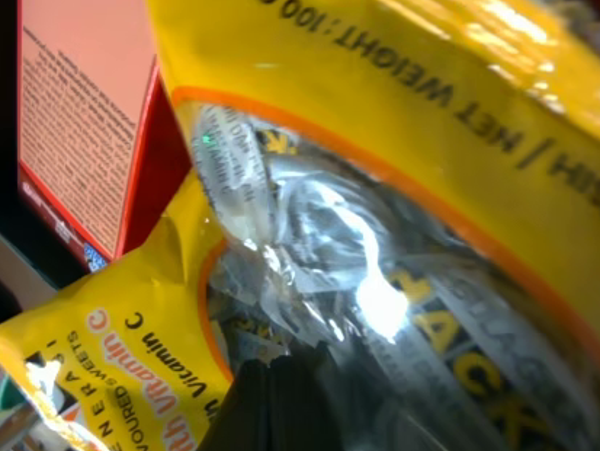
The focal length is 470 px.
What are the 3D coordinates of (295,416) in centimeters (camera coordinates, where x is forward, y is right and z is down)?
(6.8, -0.1, 2.7)

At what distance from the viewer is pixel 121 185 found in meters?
0.126

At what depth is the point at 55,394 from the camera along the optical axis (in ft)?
0.332

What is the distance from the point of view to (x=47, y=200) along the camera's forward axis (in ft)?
0.512

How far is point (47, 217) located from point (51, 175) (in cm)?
2.2

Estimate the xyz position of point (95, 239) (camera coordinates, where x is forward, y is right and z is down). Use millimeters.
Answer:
(148, -67, 4)

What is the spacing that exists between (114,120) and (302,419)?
0.284 ft

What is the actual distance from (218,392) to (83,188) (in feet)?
0.249

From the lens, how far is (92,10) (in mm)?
104

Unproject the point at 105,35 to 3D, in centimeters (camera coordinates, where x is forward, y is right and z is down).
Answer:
(10.5, -4.5, -4.4)

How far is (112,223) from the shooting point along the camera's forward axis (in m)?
0.137

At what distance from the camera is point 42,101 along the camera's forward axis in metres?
0.132

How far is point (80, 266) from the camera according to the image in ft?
0.530

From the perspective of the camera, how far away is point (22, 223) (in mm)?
165

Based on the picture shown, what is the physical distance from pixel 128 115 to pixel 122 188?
2.3cm

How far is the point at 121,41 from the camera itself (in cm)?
10.3
